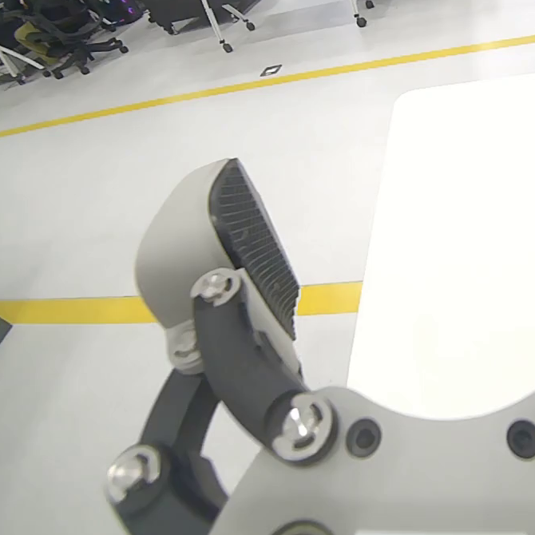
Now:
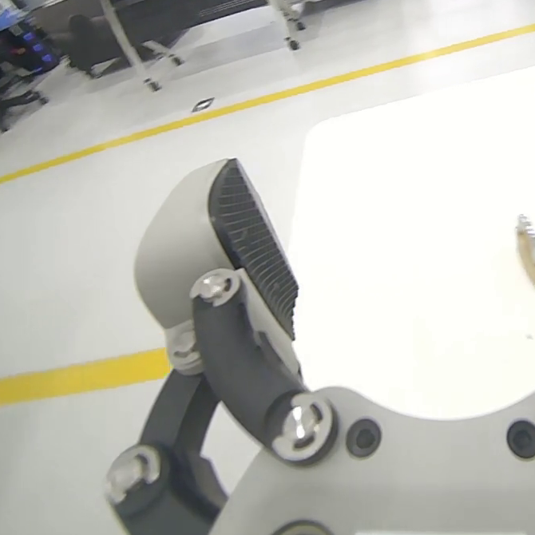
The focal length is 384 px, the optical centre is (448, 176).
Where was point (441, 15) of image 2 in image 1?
[509, 6]
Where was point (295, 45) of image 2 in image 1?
[362, 23]
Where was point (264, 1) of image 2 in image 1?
out of view
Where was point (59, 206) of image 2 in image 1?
[130, 149]
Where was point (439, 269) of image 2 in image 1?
[526, 249]
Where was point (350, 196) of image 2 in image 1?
[434, 166]
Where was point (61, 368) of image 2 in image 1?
[115, 298]
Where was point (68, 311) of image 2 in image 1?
[128, 247]
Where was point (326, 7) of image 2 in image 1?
out of view
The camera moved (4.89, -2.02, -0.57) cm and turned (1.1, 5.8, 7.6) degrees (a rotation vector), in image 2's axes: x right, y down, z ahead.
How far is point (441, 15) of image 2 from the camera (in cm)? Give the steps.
Match in image 1: (509, 6)
Lens distortion: small
Without the rotation = (509, 6) rotated by (-1.1, -5.8, -7.6) degrees = (447, 12)
Parallax in x = 447 − 441 = 6 px, too small to triangulate
Depth ≈ 247.0 cm
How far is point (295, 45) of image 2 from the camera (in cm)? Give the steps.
Match in image 1: (362, 23)
Lens distortion: small
Without the rotation = (362, 23) rotated by (-1.1, -5.8, -7.6) degrees = (301, 42)
Parallax in x = 301 − 295 = 6 px, too small to triangulate
Depth ≈ 249.8 cm
